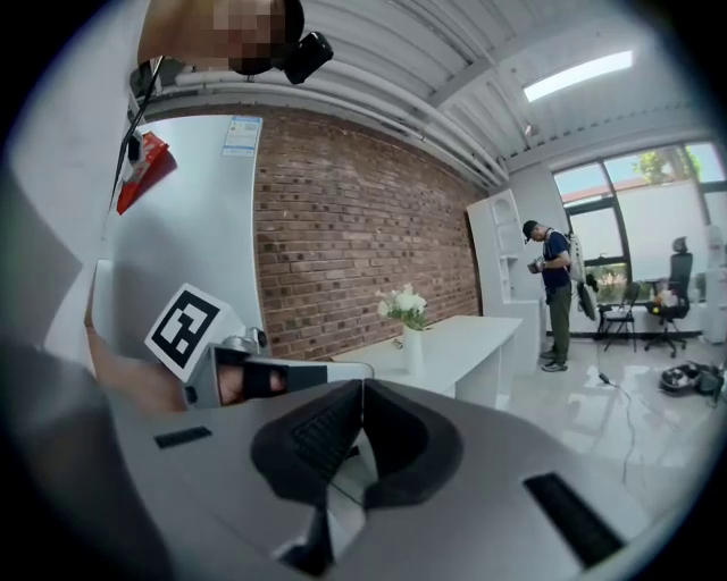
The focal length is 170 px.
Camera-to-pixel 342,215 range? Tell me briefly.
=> The camera is 100 centimetres from pixel 342,215.
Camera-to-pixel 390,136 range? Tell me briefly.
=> The camera is 128 centimetres from pixel 390,136.
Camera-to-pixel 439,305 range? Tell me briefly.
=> The camera is 141 centimetres from pixel 439,305.
